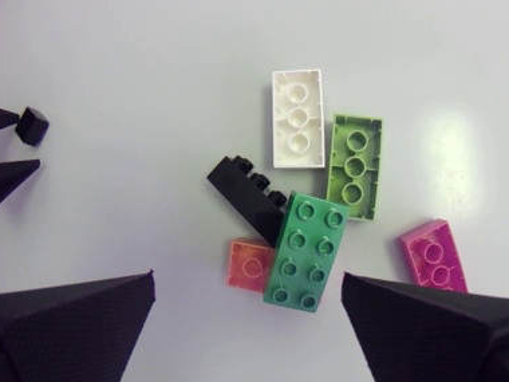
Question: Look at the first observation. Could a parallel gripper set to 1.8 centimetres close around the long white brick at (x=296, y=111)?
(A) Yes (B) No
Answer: (B)

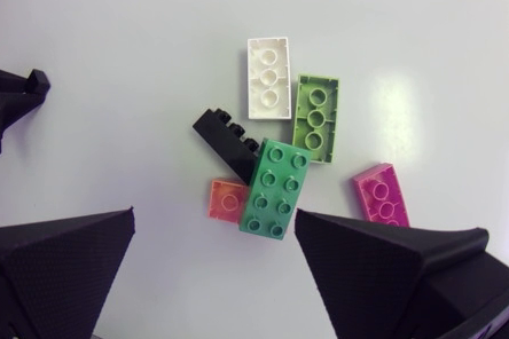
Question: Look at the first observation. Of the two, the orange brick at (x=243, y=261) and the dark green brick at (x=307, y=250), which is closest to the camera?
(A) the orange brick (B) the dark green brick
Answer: (B)

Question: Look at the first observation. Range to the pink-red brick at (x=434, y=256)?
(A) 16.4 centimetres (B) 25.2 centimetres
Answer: (A)

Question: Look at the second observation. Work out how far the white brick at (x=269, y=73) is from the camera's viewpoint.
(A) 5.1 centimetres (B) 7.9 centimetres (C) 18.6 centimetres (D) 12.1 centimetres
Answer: (C)

